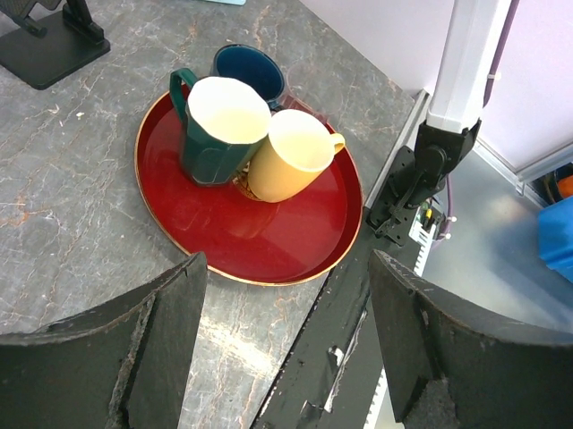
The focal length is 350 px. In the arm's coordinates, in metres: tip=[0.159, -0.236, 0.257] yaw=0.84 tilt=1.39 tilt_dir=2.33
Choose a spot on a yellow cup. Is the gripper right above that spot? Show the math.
Yellow cup: pixel (299, 147)
Going straight down, the gripper lands at: (191, 343)
Offset right in the image ≈ 0.073 m
Offset up in the image ≈ 0.191 m
Image right, in the arm's axes = (cos(yaw), sin(yaw)) = (cos(0.84), sin(0.84)) = (0.667, 0.745)
Image up, in the arm's axes = (-sin(yaw), cos(yaw)) = (-0.745, 0.667)
Move = offset right × image right + offset up × image up = 0.073 × (0.667, 0.745) + 0.191 × (-0.745, 0.667) = (-0.094, 0.182) m
Target = tip + move = (0.159, -0.236) + (-0.094, 0.182) = (0.065, -0.054) m
Distance to move = √((-0.094)² + 0.182²) = 0.205 m
Lined up (within 0.02 m)? 0.205 ≥ 0.02, so no
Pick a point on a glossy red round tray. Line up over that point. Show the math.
Glossy red round tray: pixel (287, 241)
Going straight down, the gripper lands at: (191, 343)
Offset right in the image ≈ 0.104 m
Offset up in the image ≈ 0.128 m
Image right, in the arm's axes = (cos(yaw), sin(yaw)) = (cos(0.84), sin(0.84)) = (0.667, 0.745)
Image up, in the arm's axes = (-sin(yaw), cos(yaw)) = (-0.745, 0.667)
Move = offset right × image right + offset up × image up = 0.104 × (0.667, 0.745) + 0.128 × (-0.745, 0.667) = (-0.026, 0.163) m
Target = tip + move = (0.159, -0.236) + (-0.026, 0.163) = (0.133, -0.073) m
Distance to move = √((-0.026)² + 0.163²) = 0.165 m
Lined up already (within 0.02 m)? 0.165 ≥ 0.02, so no
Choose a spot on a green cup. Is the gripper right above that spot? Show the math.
Green cup: pixel (224, 115)
Going straight down, the gripper lands at: (191, 343)
Offset right in the image ≈ -0.013 m (measured in the arm's xy plane; from this camera angle, the point appears right of the landing spot)
Offset up in the image ≈ 0.191 m
Image right, in the arm's axes = (cos(yaw), sin(yaw)) = (cos(0.84), sin(0.84)) = (0.667, 0.745)
Image up, in the arm's axes = (-sin(yaw), cos(yaw)) = (-0.745, 0.667)
Move = offset right × image right + offset up × image up = -0.013 × (0.667, 0.745) + 0.191 × (-0.745, 0.667) = (-0.151, 0.118) m
Target = tip + move = (0.159, -0.236) + (-0.151, 0.118) = (0.008, -0.118) m
Distance to move = √((-0.151)² + 0.118²) = 0.192 m
Lined up (within 0.02 m)? 0.192 ≥ 0.02, so no
